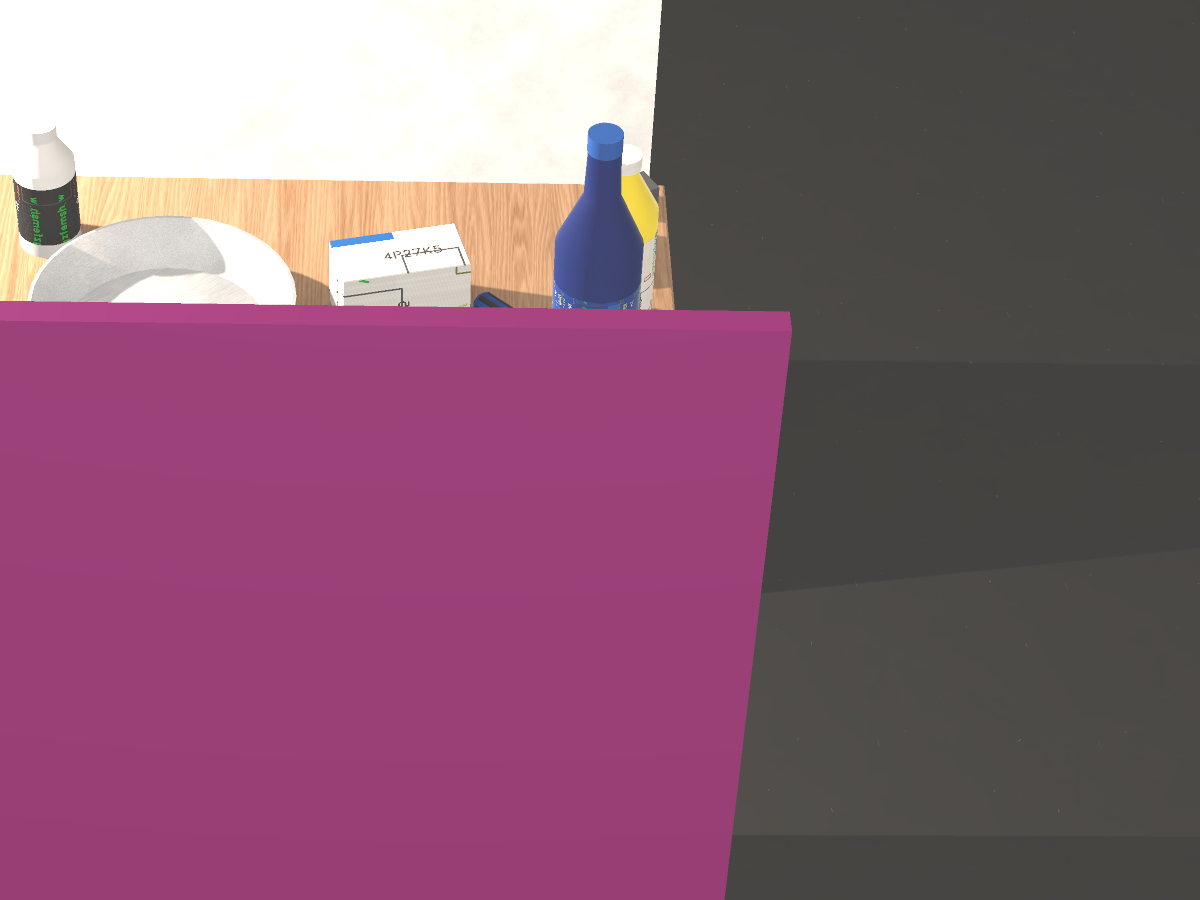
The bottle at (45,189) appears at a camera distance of 2.68 m.
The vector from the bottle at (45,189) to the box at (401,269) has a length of 0.34 m.
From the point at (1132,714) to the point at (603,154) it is 1.45 m.
